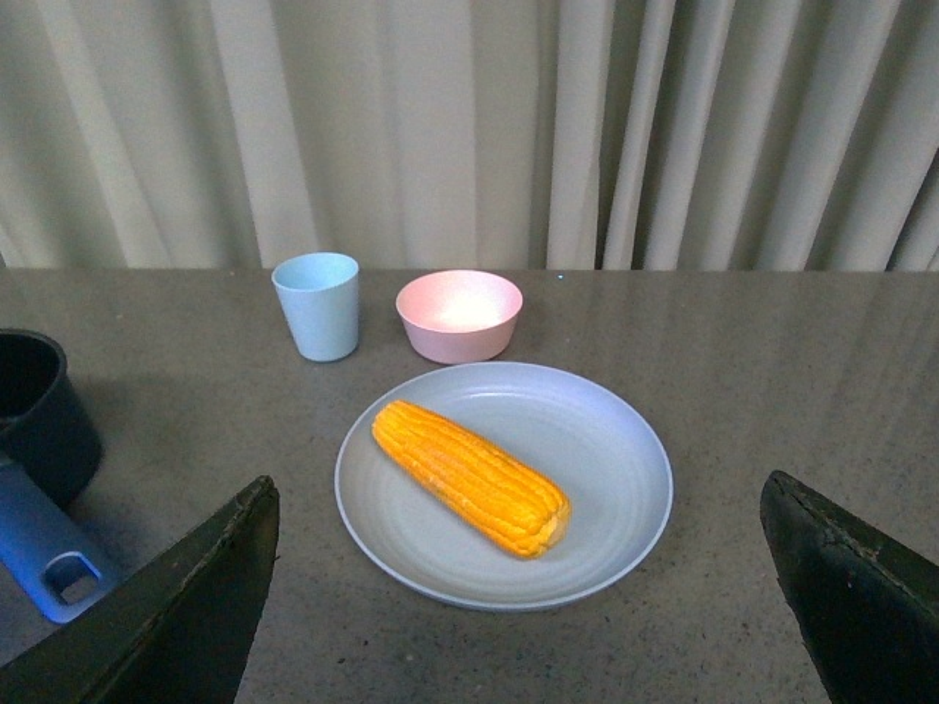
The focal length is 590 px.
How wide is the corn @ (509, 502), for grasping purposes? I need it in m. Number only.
0.048
